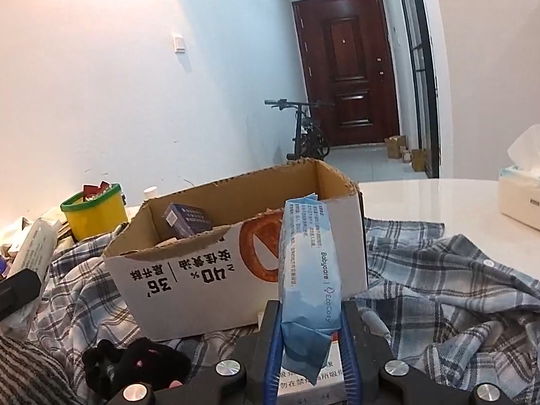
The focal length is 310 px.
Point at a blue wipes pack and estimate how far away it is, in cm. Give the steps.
Position in the image: (308, 267)
Opposite edges: (279, 290), (341, 287)
Apparent span = sqrt((341 - 279)**2 + (290 - 287)**2) = 62 px
Actual span ~ 2.4 cm
Depth = focal length * actual span / apparent span = 310 * 2.4 / 62 = 12.0 cm
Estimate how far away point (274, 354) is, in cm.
8.4
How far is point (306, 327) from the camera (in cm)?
10.6
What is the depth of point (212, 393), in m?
0.065
